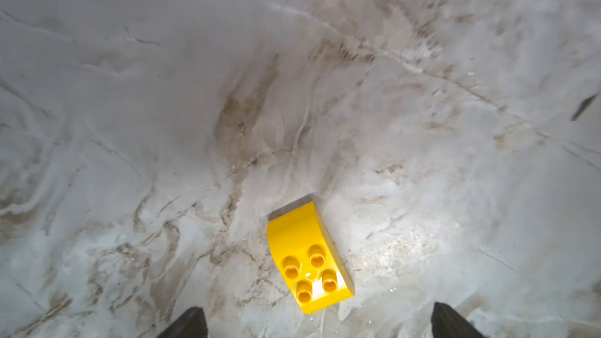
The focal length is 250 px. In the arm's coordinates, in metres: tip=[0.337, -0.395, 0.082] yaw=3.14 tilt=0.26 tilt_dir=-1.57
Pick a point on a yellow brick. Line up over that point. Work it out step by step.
Yellow brick: at (308, 258)
Where the gripper would land: (319, 254)
Error right in the picture ~ -0.006 m
Error up in the picture ~ -0.003 m
Picture right, in the arm's axes = (cos(yaw), sin(yaw)) = (cos(3.14), sin(3.14)) = (-1.000, 0.002)
Picture up, in the arm's axes = (-sin(yaw), cos(yaw)) = (-0.002, -1.000)
Move = error right * picture right + error up * picture up = -0.006 * (-1.000, 0.002) + (-0.003) * (-0.002, -1.000) = (0.006, 0.003) m
Goal = tip + move = (0.337, -0.395) + (0.006, 0.003) = (0.343, -0.392) m
Distance to move = sqrt(0.006**2 + 0.003**2) = 0.007 m
Lined up before the move (within 0.02 m)? 0.007 < 0.02, so yes
